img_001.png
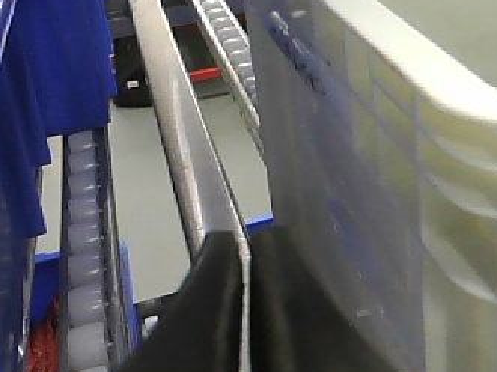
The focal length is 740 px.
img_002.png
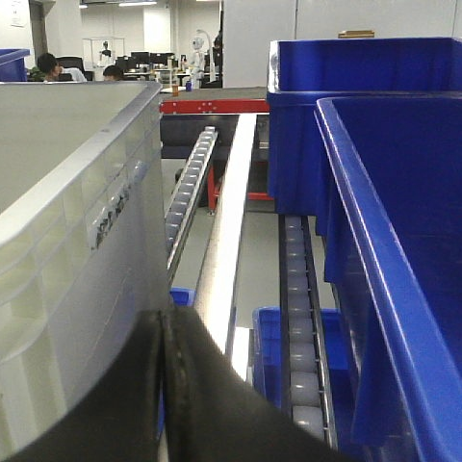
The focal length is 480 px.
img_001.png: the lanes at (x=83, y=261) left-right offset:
left by 10.4cm
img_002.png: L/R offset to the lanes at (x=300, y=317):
right by 13.8cm
